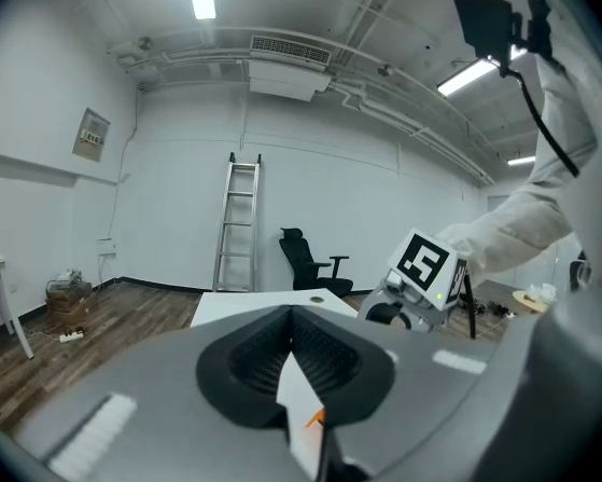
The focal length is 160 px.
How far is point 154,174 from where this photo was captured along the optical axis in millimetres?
1413

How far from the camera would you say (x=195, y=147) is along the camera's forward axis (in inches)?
59.79

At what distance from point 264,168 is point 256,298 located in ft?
5.318

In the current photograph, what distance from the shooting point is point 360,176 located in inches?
83.38

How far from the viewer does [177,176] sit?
1506 mm

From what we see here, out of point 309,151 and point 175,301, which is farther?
point 309,151

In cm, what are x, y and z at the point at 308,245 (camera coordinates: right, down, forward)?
(9.5, 5.5, 202.8)

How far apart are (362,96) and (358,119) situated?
1.928 ft

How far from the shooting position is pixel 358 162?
2.090 m

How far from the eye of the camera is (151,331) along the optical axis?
934 mm

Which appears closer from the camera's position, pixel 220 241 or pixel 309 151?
pixel 220 241

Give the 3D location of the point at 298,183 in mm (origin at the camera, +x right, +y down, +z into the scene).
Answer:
(-21, -706, 1918)

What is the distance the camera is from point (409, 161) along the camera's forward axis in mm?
2334

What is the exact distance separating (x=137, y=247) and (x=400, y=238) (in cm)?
375.6

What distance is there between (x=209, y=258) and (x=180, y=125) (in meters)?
1.737

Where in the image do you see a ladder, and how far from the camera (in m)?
(236,223), 1.629 m

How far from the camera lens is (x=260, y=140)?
68.37 inches

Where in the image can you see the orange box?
(317, 419)
